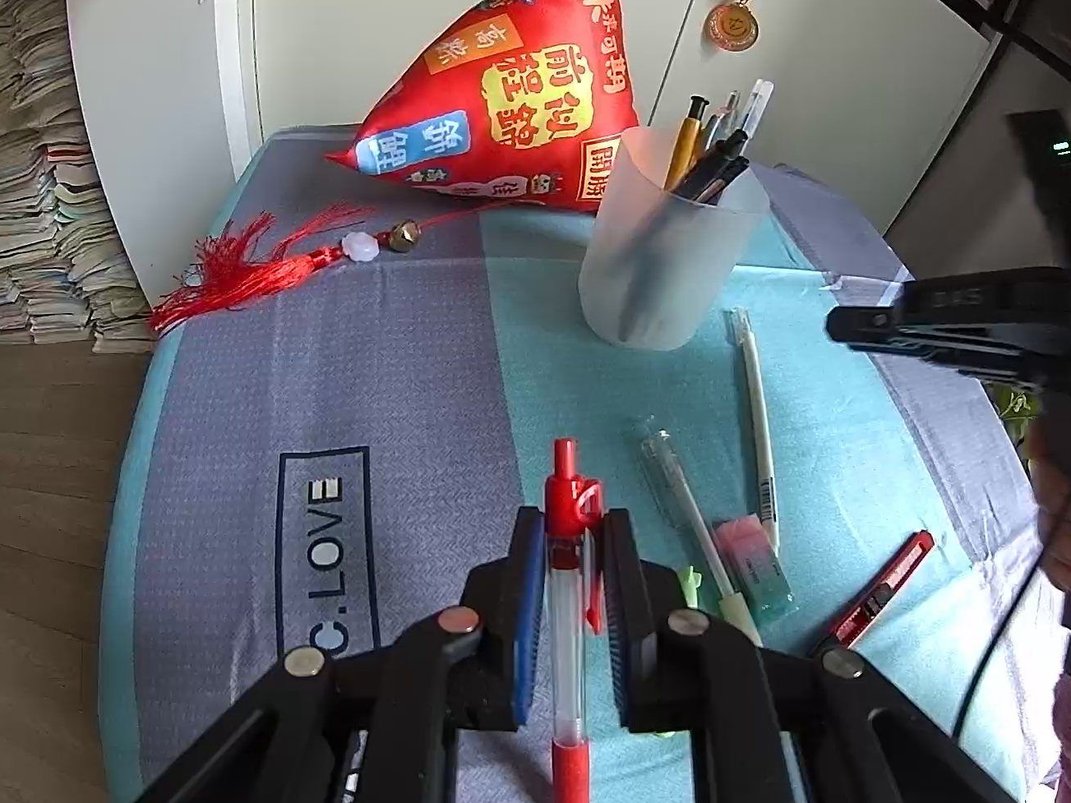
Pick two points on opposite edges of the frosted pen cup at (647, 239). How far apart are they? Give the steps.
Physical size ≈ 6.8 cm
Edges: (594, 223), (733, 267)
Size in the image = √((733 − 594)² + (267 − 223)²) = 146 px
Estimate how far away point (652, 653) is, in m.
0.074
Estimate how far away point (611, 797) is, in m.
0.135
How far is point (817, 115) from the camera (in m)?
0.607
